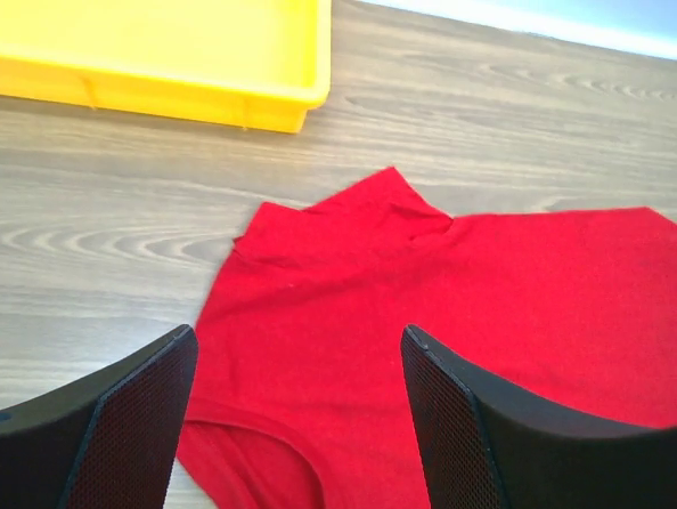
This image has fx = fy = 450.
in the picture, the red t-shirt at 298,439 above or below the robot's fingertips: below
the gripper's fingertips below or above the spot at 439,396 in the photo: above
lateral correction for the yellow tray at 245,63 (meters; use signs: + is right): -0.060
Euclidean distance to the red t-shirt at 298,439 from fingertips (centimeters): 18.3
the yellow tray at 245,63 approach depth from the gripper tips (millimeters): 346
